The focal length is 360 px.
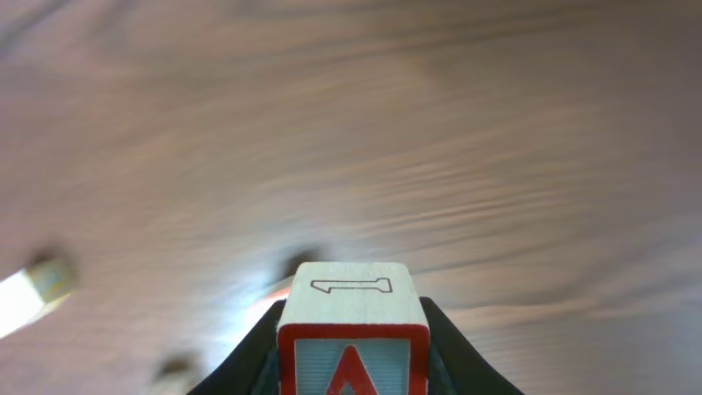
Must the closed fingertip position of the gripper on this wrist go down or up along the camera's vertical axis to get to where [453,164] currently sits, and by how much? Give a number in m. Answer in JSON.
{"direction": "up", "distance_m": 0.056}

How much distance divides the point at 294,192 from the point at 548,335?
0.649 ft

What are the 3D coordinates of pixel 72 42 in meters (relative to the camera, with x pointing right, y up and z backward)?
(-0.195, 0.109, -0.250)

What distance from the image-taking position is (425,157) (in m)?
0.234

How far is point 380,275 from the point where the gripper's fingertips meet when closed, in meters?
0.017

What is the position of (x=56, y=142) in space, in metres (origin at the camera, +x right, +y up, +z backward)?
(-0.215, 0.040, -0.260)

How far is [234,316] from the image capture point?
26.1 centimetres

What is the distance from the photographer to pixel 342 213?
0.800ft

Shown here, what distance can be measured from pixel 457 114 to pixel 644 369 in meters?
0.210

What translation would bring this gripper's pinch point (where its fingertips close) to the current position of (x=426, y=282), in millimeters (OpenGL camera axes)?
(54, -25, -149)

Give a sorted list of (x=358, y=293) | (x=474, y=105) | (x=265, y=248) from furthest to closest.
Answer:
(x=265, y=248)
(x=474, y=105)
(x=358, y=293)

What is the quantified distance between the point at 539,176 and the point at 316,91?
0.508 feet

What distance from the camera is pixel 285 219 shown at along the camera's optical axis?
9.79 inches

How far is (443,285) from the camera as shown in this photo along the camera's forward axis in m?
0.242

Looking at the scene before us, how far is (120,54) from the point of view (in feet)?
0.812

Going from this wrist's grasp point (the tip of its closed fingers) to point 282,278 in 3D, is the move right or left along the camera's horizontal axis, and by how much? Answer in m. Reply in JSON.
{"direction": "left", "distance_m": 0.046}

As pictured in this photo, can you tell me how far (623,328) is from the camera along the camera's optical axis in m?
0.233

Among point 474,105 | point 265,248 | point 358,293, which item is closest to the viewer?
point 358,293

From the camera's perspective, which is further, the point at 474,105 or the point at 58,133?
the point at 58,133

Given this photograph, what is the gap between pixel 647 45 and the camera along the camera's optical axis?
0.699 ft

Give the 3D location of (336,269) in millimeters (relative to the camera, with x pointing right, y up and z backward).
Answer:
(-3, -20, -96)

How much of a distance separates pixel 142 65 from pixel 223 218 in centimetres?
12.1

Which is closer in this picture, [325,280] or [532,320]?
[325,280]

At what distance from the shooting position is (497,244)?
0.773 ft

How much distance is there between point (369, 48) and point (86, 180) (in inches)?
8.89

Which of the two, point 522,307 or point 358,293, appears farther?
point 522,307

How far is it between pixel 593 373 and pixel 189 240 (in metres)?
0.295
